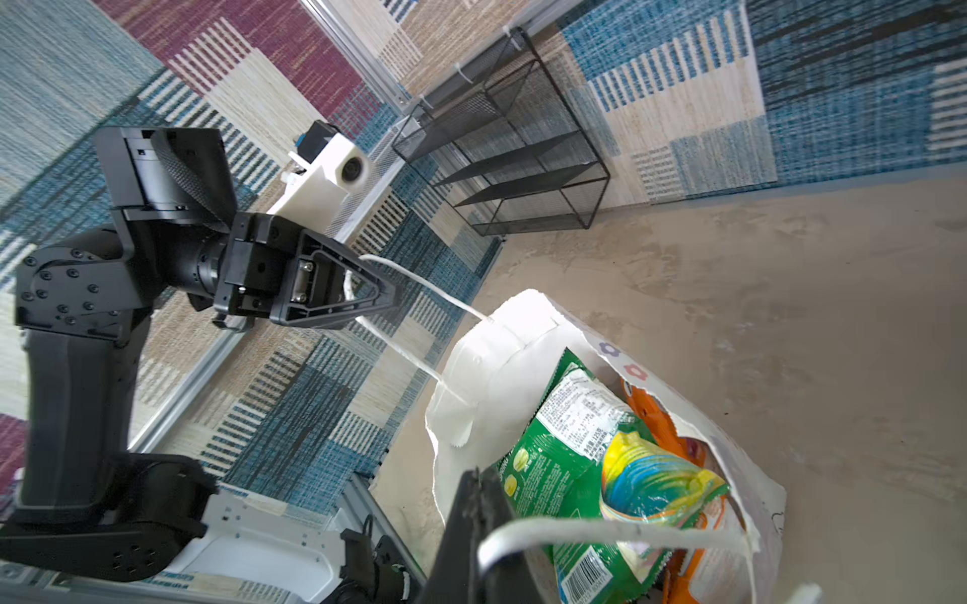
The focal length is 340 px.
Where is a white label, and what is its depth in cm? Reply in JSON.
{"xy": [582, 413], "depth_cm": 24.4}
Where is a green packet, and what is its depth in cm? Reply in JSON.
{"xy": [585, 464], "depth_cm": 22.9}
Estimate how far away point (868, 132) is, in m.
0.43
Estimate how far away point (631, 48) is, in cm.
49.6
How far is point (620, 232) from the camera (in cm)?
68.2
